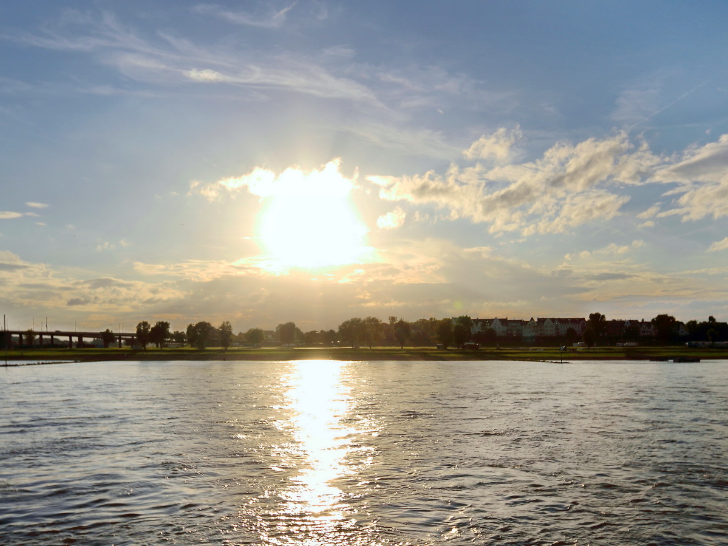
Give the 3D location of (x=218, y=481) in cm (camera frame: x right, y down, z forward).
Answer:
(-660, 945, 2520)

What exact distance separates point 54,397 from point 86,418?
21.9 metres

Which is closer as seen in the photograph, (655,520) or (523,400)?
(655,520)

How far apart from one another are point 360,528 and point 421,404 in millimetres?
36496

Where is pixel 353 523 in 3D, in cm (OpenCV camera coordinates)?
(-38, 869, 1927)

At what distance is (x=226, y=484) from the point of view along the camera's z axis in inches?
967

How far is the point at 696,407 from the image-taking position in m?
52.0

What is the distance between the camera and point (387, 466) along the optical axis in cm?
2761

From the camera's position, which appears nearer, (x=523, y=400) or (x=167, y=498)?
(x=167, y=498)

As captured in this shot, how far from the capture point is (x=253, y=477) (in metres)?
25.8

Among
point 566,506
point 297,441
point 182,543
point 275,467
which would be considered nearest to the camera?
point 182,543

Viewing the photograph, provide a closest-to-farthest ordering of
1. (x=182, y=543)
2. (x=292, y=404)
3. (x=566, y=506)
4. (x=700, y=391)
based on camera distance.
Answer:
1. (x=182, y=543)
2. (x=566, y=506)
3. (x=292, y=404)
4. (x=700, y=391)

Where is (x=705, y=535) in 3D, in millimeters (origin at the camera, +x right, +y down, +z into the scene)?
(11267, 8659, 18354)

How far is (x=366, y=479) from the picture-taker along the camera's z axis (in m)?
25.3

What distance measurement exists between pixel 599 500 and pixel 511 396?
1595 inches

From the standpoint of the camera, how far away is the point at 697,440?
34935mm

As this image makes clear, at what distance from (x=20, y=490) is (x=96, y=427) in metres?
18.4

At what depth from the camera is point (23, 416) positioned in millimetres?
48249

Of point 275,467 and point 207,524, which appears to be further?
point 275,467

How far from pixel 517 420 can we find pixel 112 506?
103 ft

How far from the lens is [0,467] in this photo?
28.2m

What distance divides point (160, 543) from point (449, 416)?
3125cm

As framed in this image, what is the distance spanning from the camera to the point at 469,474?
2612 centimetres
